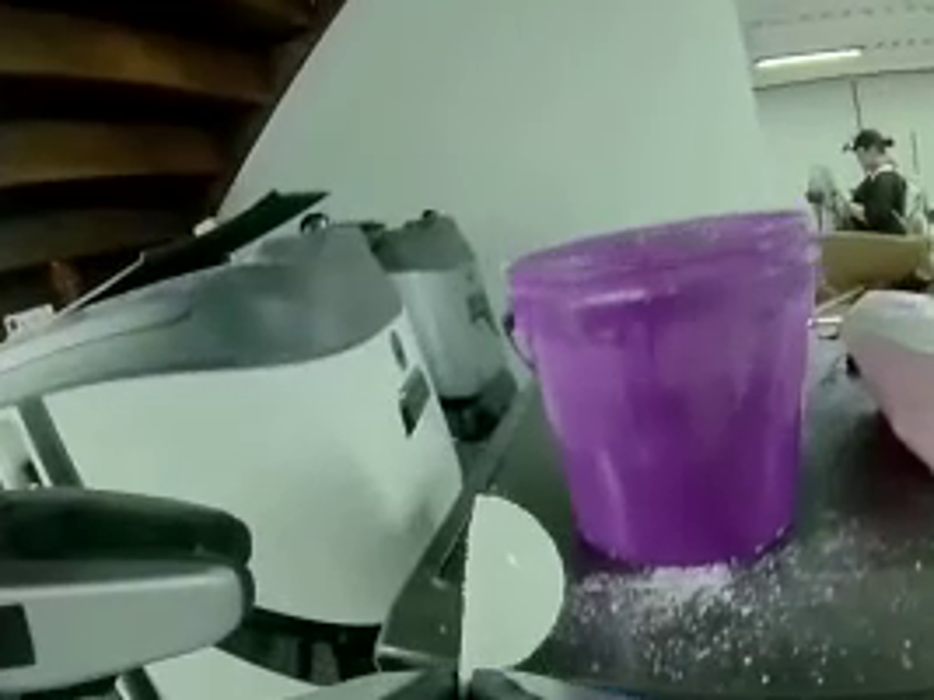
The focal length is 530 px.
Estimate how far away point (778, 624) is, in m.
0.211
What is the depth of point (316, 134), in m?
1.566
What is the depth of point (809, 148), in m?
4.371
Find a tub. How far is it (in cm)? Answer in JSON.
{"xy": [669, 393], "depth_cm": 23.1}
